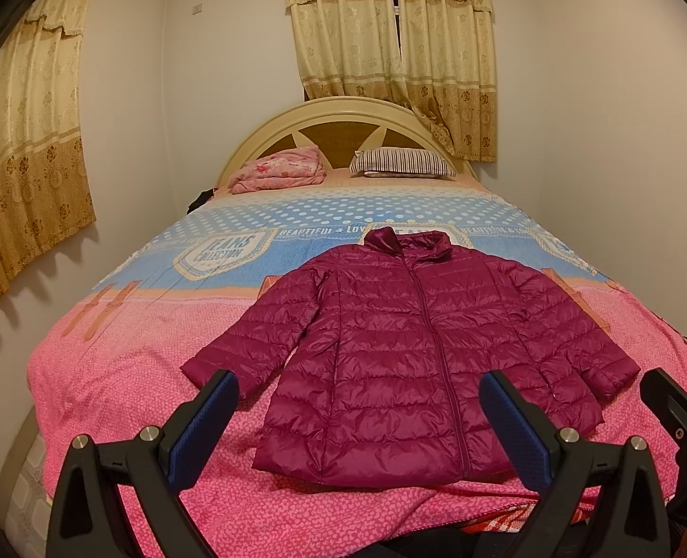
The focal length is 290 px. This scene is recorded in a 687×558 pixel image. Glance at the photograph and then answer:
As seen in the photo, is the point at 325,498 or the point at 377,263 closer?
the point at 325,498

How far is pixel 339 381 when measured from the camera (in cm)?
37.4

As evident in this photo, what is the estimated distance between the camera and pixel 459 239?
816 mm

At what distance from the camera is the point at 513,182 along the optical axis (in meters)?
1.929

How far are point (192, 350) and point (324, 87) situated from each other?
1970 mm

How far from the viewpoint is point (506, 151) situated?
1.821 metres

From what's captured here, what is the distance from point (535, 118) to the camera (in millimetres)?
1626

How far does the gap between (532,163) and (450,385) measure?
89.17 inches

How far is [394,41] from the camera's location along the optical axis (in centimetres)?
148.4

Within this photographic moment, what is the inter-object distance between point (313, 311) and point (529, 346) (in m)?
0.369

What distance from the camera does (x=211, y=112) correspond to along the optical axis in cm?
183.8

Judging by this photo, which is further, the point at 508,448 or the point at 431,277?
the point at 431,277

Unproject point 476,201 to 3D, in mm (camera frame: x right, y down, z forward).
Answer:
(611, -363, 1208)

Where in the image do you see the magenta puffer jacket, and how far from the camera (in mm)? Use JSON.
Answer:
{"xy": [416, 354], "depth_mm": 397}

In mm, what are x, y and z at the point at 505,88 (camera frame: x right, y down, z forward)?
(1190, -1450, 1570)

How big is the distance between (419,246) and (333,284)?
320 mm

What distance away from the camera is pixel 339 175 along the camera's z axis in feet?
5.868

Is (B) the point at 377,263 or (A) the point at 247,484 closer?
(A) the point at 247,484
